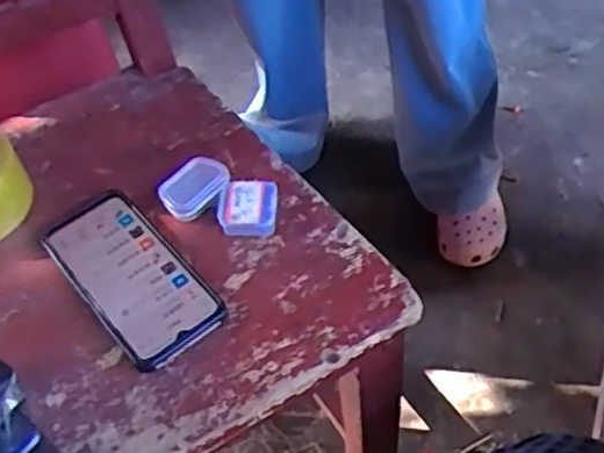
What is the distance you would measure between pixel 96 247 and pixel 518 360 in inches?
26.41

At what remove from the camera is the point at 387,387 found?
24.16 inches

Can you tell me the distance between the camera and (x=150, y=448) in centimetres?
48.6

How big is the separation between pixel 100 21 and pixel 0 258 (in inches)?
9.52

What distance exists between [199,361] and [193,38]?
127.5 centimetres

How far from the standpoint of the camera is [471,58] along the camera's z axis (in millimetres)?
1057

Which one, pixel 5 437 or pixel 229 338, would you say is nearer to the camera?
pixel 5 437

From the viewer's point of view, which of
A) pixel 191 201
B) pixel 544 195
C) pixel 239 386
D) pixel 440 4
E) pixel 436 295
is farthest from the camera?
pixel 544 195

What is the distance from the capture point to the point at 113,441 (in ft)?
1.613

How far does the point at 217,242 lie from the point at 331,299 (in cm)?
10.6

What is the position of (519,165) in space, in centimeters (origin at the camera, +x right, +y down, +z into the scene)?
(39.4, -11.0, 131.2)

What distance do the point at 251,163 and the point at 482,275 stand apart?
603 millimetres

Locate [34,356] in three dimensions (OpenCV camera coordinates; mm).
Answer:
(-194, 94, 534)

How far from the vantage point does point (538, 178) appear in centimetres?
129.4

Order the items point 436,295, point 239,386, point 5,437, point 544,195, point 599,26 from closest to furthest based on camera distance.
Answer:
point 5,437 < point 239,386 < point 436,295 < point 544,195 < point 599,26

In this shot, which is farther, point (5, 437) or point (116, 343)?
point (116, 343)

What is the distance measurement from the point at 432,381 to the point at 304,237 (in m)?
0.500

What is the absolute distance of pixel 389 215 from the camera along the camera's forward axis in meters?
1.266

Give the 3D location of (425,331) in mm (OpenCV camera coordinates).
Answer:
(180, 153, 1058)

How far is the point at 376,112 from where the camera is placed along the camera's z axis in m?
1.590

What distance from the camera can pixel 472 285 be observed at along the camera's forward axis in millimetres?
1134

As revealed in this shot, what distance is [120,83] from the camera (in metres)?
0.730

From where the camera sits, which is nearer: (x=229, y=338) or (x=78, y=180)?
(x=229, y=338)
